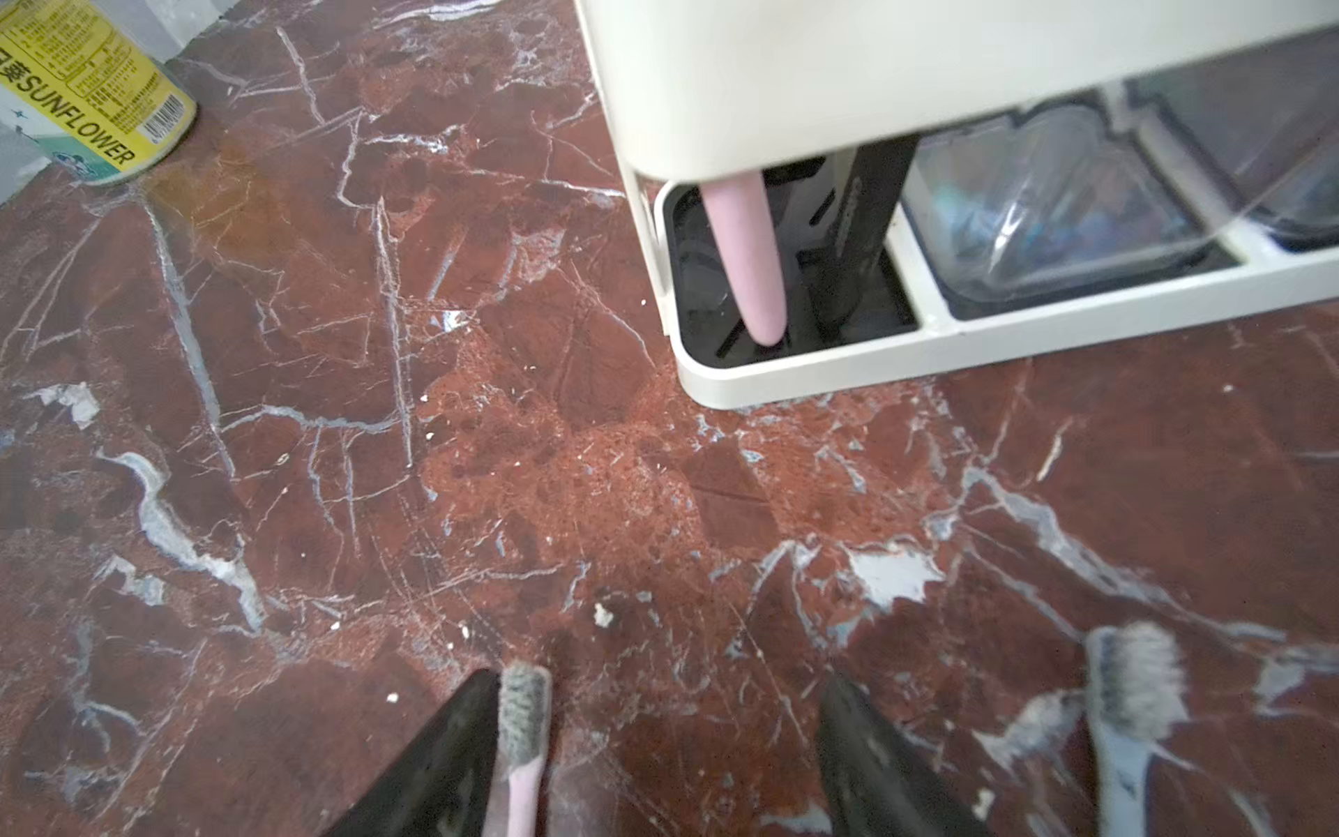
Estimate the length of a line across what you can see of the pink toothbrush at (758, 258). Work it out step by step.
Actual span ≈ 1.2 cm
Edge pixels: (724, 267), (778, 253)
Span in pixels = √((778 − 724)² + (267 − 253)²) = 56 px
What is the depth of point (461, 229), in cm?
20.9
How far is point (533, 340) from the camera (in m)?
0.176
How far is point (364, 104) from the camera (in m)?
0.266
